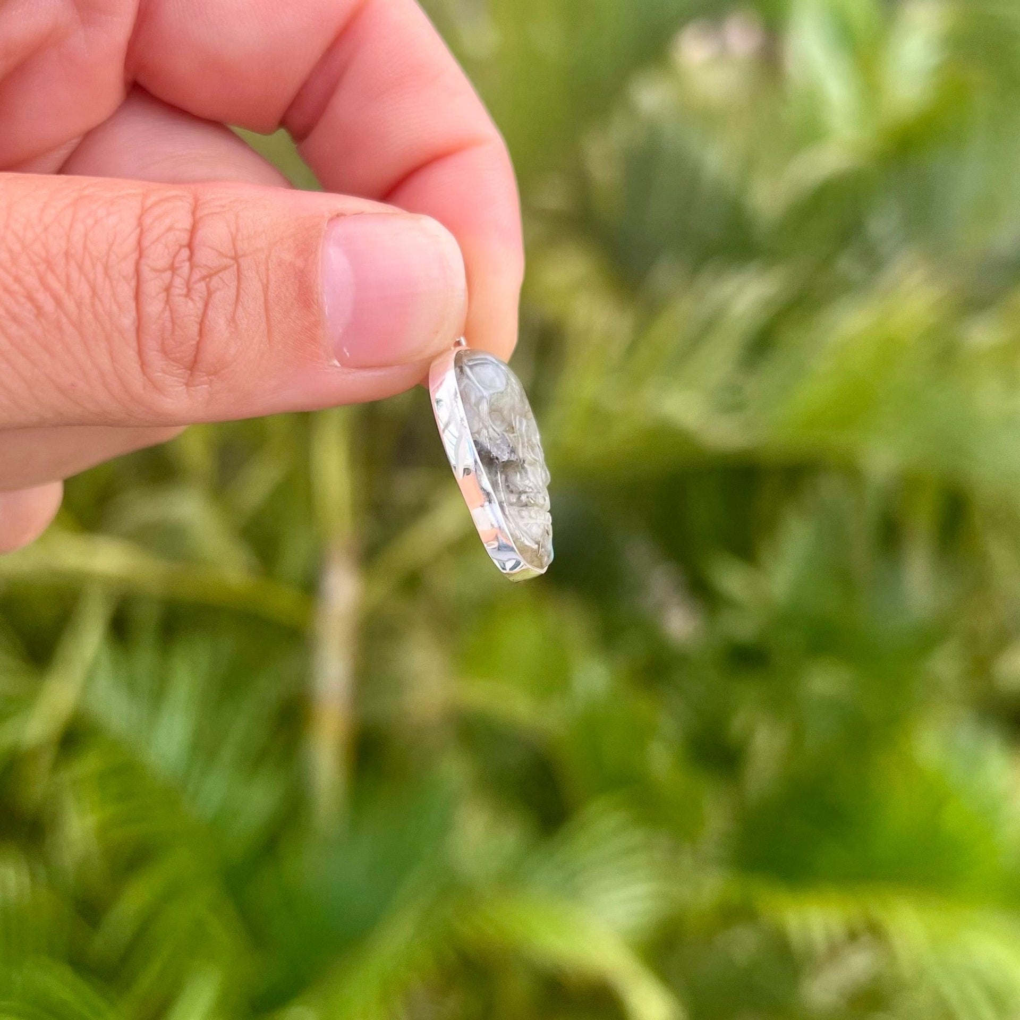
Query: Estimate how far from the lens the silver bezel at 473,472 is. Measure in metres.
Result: 0.104 m.
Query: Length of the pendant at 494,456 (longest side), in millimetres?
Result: 18 mm.
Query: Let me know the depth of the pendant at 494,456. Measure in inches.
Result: 4.2 in.
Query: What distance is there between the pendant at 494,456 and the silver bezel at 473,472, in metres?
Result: 0.003 m.
